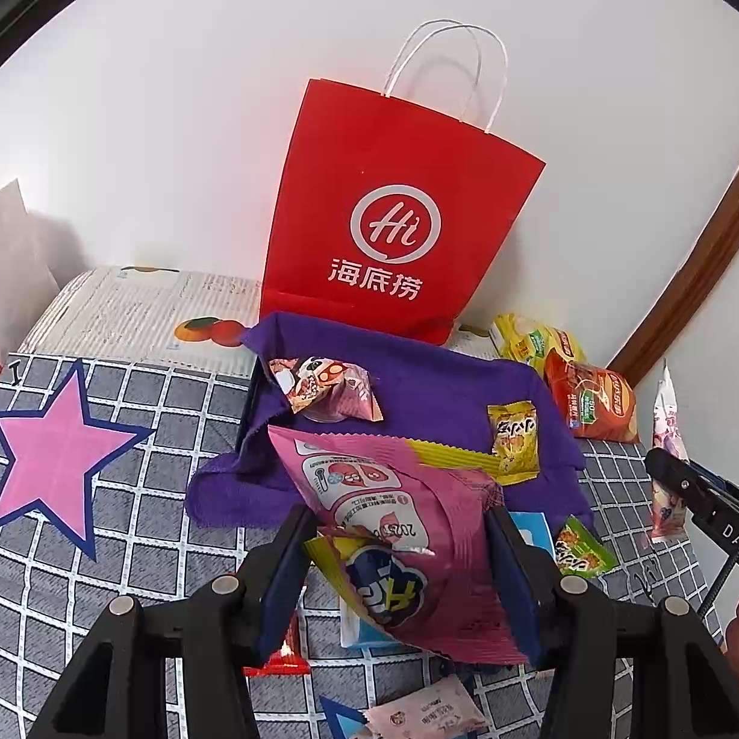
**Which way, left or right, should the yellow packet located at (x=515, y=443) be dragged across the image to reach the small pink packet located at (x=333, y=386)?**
left

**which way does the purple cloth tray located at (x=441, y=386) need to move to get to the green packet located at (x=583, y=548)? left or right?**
right

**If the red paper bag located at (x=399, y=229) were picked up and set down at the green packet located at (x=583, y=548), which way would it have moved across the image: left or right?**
right

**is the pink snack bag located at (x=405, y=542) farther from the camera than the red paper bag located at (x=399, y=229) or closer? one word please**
closer

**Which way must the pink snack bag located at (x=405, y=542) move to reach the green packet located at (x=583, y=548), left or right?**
right

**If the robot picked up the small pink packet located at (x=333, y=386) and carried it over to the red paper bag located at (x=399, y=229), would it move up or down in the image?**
up

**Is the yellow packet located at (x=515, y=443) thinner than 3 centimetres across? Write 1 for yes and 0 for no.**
0

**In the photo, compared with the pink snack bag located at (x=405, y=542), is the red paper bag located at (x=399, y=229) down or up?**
up

